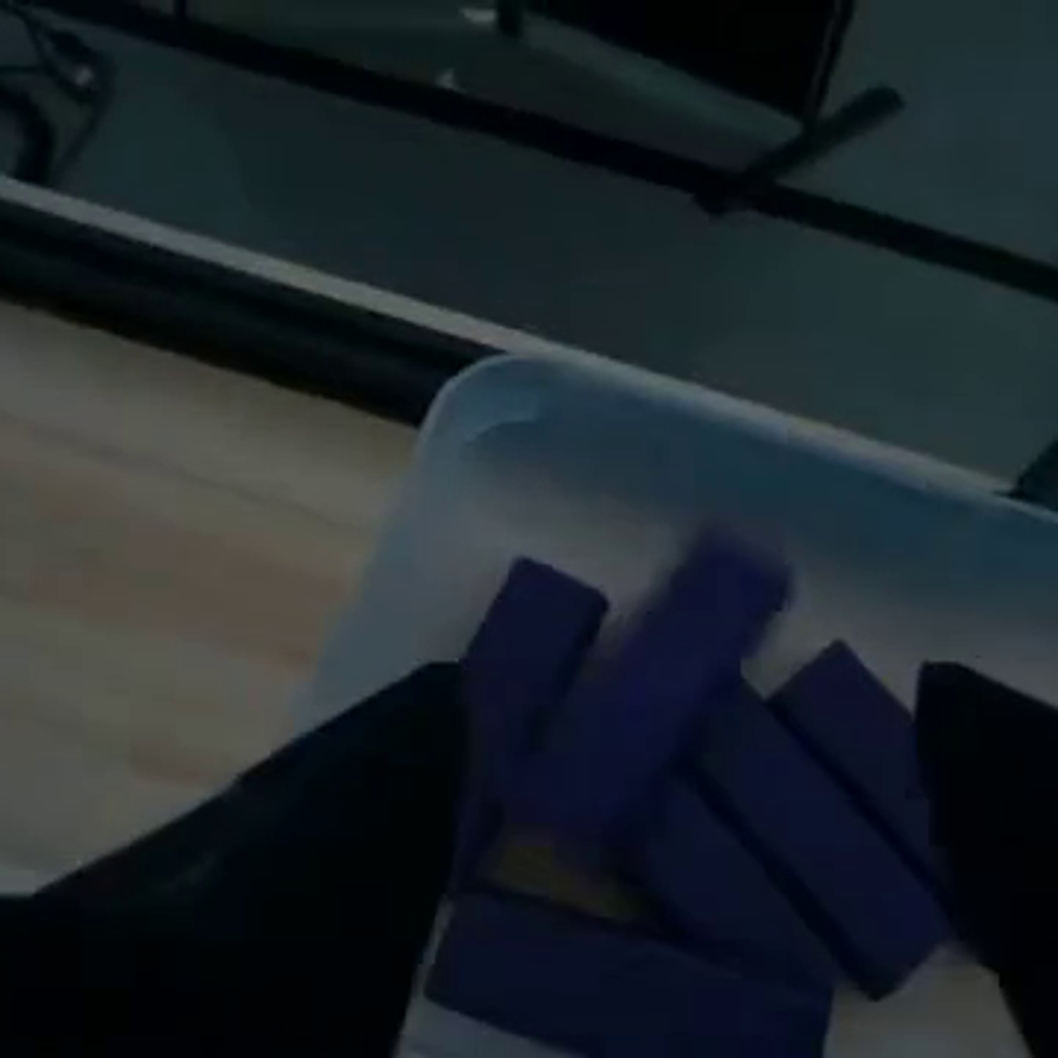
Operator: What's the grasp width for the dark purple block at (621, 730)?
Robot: 2.3 cm
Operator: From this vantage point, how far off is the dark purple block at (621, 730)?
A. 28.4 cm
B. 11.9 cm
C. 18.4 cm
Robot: C.
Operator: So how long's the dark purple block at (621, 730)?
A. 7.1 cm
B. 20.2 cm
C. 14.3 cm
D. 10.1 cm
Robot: A.
